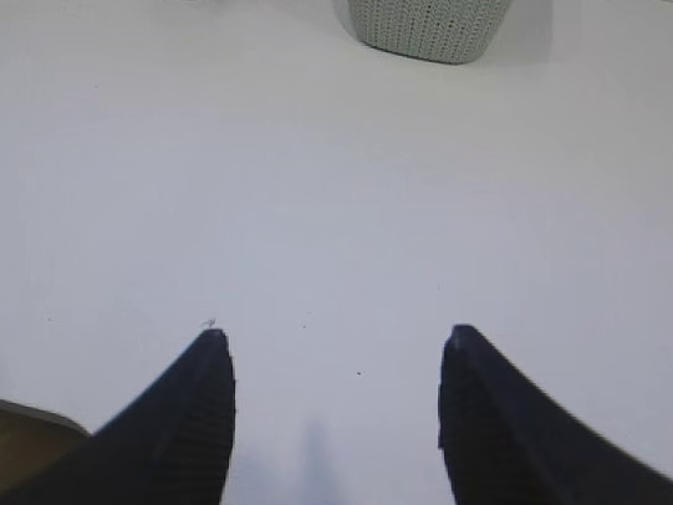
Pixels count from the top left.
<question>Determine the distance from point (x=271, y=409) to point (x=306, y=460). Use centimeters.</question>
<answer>About 3.4 cm.</answer>
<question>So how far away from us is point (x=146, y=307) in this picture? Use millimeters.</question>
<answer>Point (x=146, y=307) sits about 377 mm away.</answer>
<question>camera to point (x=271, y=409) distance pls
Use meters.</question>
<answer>About 0.346 m from the camera.</answer>
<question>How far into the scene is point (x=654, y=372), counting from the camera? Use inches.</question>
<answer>Estimated at 14.9 in.</answer>
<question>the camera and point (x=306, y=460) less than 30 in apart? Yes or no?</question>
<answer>Yes</answer>
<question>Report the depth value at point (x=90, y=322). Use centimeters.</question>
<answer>The depth is 36.8 cm.</answer>
